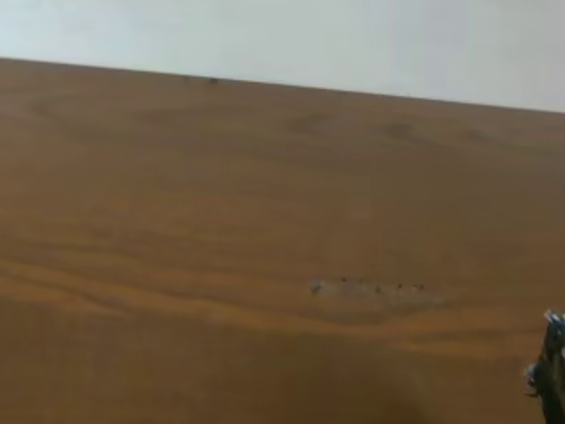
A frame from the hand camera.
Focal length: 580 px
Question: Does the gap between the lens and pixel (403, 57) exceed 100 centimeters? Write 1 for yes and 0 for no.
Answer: 0

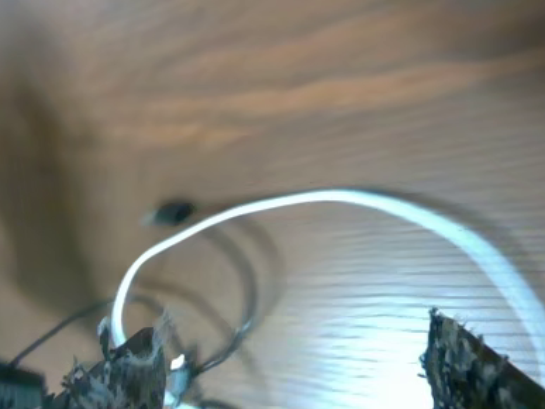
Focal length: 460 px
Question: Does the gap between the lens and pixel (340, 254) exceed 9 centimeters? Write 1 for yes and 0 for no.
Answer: 1

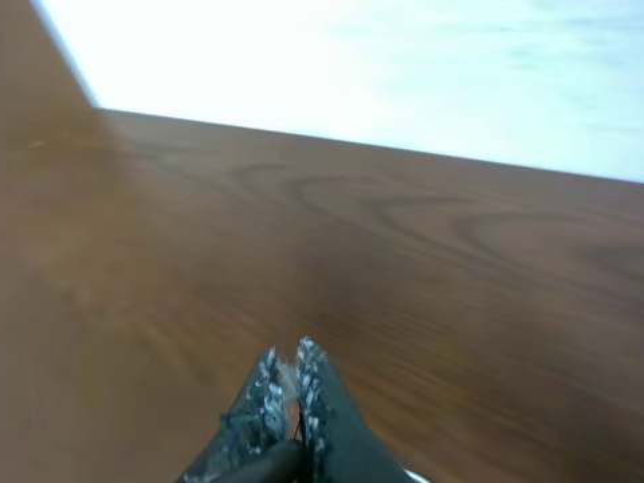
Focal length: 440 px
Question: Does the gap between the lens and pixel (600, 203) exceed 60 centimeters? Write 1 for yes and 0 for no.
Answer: 0

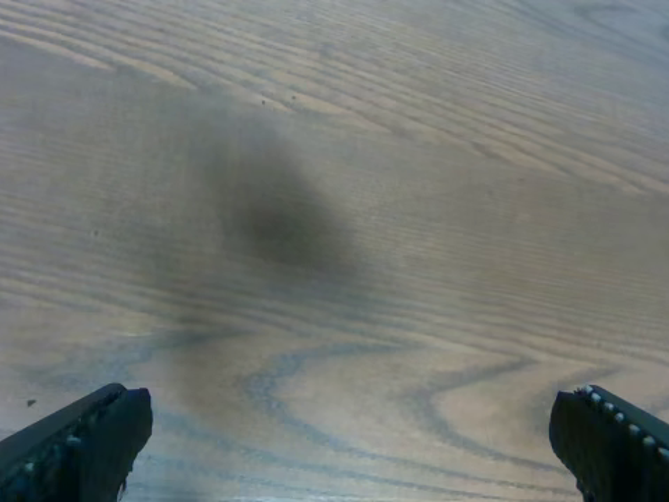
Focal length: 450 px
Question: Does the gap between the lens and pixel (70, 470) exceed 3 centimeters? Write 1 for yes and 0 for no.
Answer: 1

